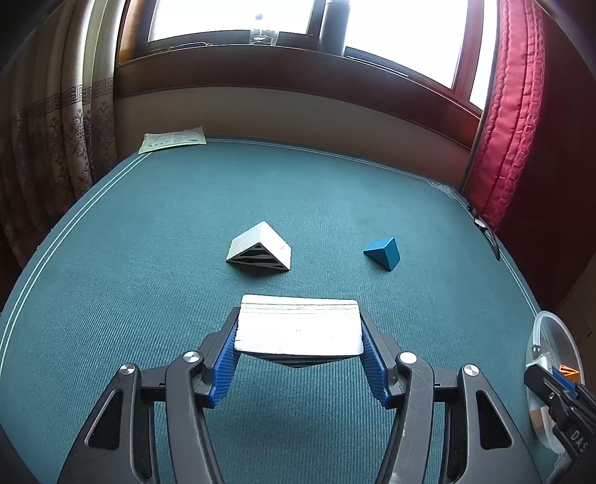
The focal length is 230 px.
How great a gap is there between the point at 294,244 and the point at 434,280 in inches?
6.59

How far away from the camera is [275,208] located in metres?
0.274

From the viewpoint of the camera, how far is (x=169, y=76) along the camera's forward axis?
37.5cm

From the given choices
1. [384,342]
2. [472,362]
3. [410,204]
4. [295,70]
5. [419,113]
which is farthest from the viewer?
[419,113]

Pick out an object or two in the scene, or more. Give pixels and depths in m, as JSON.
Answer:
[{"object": "blue wedge", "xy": [383, 253], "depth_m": 0.226}, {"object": "paper sheet", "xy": [173, 138], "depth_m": 0.395}, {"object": "white wedge block", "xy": [298, 329], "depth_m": 0.097}]

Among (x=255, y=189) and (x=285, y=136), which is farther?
(x=285, y=136)

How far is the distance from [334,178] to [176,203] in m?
0.250

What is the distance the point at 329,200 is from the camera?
0.312 metres

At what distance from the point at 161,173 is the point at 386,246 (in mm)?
335

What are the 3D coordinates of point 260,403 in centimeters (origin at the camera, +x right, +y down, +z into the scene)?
(-2.3, 9.5, 12.1)

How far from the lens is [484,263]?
11.00 inches

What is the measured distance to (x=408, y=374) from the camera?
0.066m

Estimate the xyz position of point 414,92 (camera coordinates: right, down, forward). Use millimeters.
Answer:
(289, -398, 412)

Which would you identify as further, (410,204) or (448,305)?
(410,204)

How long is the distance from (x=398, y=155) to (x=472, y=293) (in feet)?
1.404

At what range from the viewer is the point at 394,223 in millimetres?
301

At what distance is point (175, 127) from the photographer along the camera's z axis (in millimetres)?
464

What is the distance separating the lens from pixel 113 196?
0.241 meters
